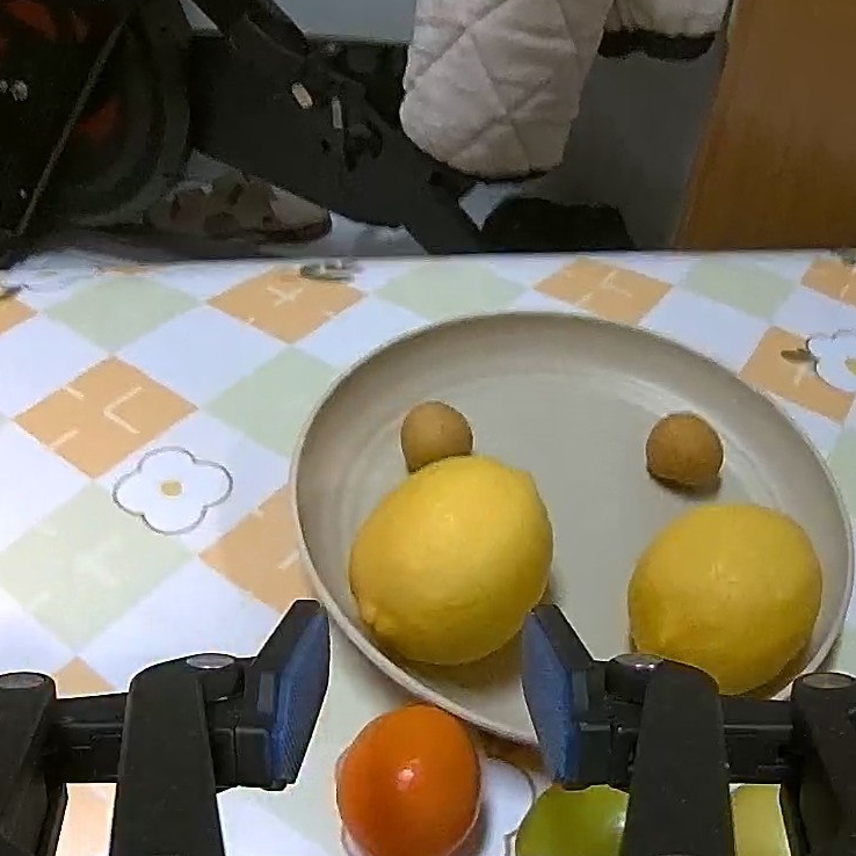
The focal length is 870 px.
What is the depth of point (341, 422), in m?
0.312
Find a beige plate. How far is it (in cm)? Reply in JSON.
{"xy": [559, 394], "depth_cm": 35.0}
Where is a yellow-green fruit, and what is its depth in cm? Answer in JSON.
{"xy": [450, 563], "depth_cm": 23.2}
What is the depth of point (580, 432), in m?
0.338
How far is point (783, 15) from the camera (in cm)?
52.2
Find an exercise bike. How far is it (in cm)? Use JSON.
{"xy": [82, 91], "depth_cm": 105.8}
